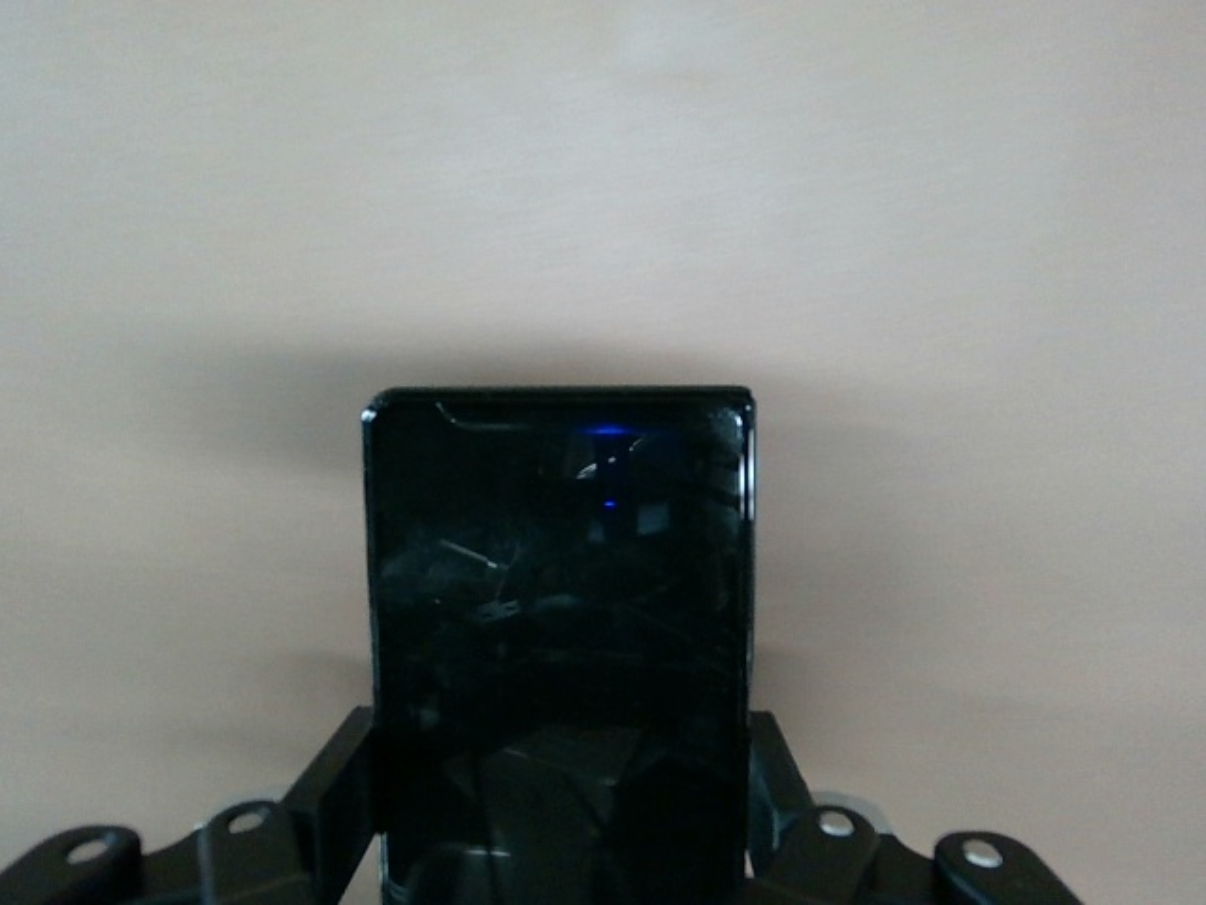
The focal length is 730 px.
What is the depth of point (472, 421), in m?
0.13
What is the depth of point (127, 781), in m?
0.20
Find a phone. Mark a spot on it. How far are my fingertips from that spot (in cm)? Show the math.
Where the fingertips would meet: pixel (563, 737), depth ≈ 16.4 cm
Phone: pixel (562, 532), depth ≈ 12.8 cm
Forward = object depth - fingertip depth = 12.8 - 16.4 = -3.6 cm
Right of the fingertips ≈ 0.2 cm
Down from the fingertips ≈ -5.0 cm
Total distance = √(forward² + right² + down²) = √((-3.6)² + 0.2² + (-5.0)²) = 6.2 cm
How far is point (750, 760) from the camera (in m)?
0.14
